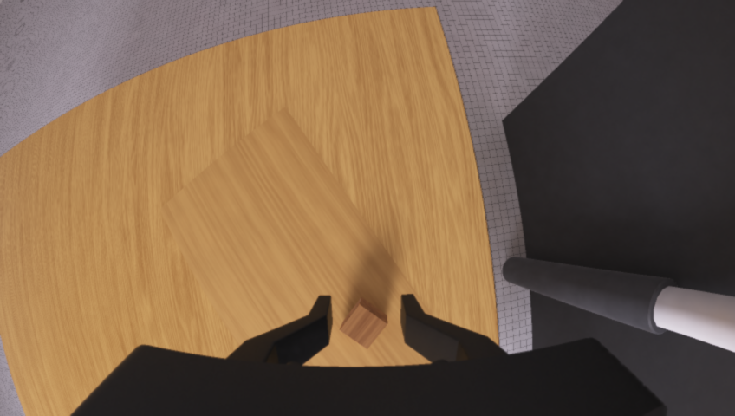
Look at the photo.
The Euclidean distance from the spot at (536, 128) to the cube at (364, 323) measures 74.4 centimetres.
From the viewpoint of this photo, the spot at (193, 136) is 38.6 centimetres away.
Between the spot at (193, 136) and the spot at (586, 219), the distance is 78.8 centimetres.
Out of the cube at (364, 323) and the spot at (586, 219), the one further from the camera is the spot at (586, 219).
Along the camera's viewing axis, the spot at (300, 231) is 36.9 centimetres out.
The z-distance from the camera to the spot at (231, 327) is 36.2 centimetres.
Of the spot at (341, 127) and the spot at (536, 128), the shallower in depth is the spot at (341, 127).
